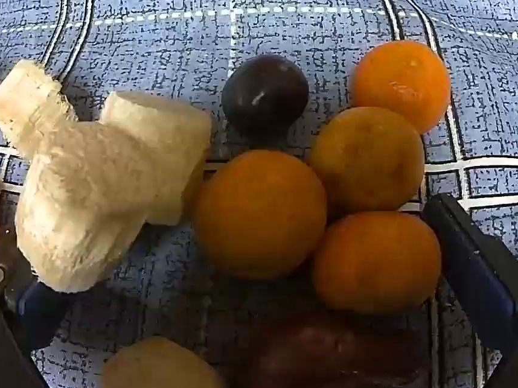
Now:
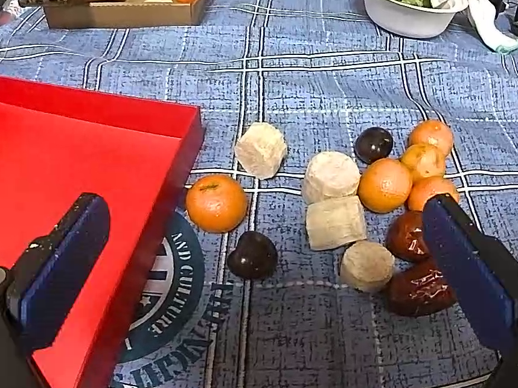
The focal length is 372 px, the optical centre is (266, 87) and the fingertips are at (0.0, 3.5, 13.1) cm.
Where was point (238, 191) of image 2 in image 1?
out of view
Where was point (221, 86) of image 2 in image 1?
out of view
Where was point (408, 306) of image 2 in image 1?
out of view
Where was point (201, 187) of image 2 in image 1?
out of view
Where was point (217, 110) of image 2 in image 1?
[27, 28]
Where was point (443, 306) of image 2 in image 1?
out of view
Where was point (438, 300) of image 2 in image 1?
out of view
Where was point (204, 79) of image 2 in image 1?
out of view
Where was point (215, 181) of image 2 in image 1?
out of view
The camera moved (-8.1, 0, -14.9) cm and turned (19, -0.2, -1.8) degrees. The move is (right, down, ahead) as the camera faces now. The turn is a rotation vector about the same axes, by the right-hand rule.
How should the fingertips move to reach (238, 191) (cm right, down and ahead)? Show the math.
Match in image 1: out of view, so can't triangulate
Depth ≈ 21.2 cm
Right of the camera ≈ -1.7 cm
Down from the camera ≈ 6.1 cm
From the fingertips = (right, down, depth) - fingertips = (-1.7, 6.1, 21.2) - (0.0, 3.5, 13.1) = (-1.7, 2.6, 8.1) cm
Would closing now pinch that exact spot? no
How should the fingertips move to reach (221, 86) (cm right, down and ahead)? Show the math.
Match in image 1: out of view, so can't triangulate
Depth ≈ 32.2 cm
Right of the camera = (x - centre x) × depth / focal length = (221 - 266) × 32.2 / 372 = -3.9 cm
Down from the camera = (y - centre y) × depth / focal length = (86 - 87) × 32.2 / 372 = -0.1 cm
From the fingertips = (right, down, depth) - fingertips = (-3.9, -0.1, 32.2) - (0.0, 3.5, 13.1) = (-3.9, -3.6, 19.1) cm
Would closing now pinch that exact spot? no
